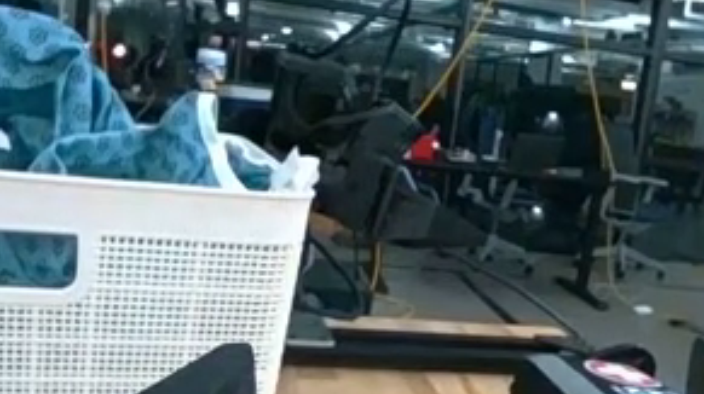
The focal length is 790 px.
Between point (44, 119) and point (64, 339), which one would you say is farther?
point (44, 119)

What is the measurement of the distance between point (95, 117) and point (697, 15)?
18.066ft

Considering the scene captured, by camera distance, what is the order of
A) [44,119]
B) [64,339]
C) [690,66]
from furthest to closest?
1. [690,66]
2. [44,119]
3. [64,339]

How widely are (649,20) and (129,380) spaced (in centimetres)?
537.2

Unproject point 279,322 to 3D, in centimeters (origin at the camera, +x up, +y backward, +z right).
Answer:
(-6.3, -39.8, -3.6)

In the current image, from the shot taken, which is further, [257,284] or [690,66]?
[690,66]

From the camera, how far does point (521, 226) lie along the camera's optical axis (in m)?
5.023

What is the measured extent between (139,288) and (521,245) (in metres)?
4.847

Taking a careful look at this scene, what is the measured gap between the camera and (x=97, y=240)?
1.202 feet

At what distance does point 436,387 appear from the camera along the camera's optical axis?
75.7 centimetres

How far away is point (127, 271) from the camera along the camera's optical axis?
37.4 centimetres

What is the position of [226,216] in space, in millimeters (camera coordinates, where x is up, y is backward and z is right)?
(-10, -377, -58)

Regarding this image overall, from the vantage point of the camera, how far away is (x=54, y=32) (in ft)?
1.429

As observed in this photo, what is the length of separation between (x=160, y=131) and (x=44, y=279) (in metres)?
0.098

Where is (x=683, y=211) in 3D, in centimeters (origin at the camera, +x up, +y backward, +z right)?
(-9.8, -531.5, 230.5)

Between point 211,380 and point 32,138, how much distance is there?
14.33 inches

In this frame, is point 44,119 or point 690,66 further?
point 690,66

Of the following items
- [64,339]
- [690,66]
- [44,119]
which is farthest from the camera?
[690,66]

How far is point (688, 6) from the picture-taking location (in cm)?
521.1

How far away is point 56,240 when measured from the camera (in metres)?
0.376

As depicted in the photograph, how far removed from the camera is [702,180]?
208.53 inches

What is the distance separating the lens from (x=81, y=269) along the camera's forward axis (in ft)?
1.208

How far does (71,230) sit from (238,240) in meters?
0.073
